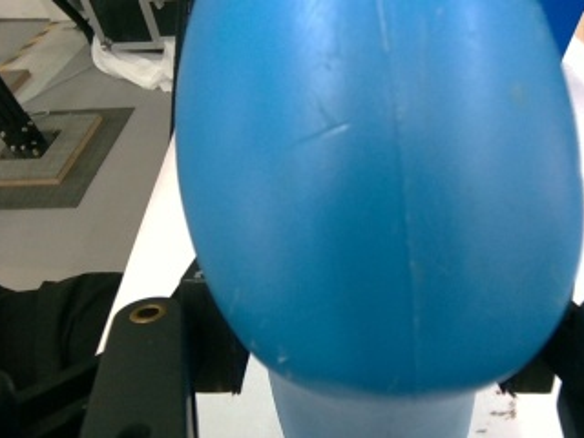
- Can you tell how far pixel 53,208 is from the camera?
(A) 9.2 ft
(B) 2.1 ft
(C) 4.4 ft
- (C) 4.4 ft
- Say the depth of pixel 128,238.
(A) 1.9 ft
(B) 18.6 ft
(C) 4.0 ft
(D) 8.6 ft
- (C) 4.0 ft
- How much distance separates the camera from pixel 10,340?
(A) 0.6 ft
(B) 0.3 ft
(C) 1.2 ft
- (C) 1.2 ft
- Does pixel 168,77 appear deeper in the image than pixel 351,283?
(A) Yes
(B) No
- (A) Yes
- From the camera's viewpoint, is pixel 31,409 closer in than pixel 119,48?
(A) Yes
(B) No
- (A) Yes
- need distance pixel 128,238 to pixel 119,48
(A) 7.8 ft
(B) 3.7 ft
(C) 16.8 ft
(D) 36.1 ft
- (B) 3.7 ft
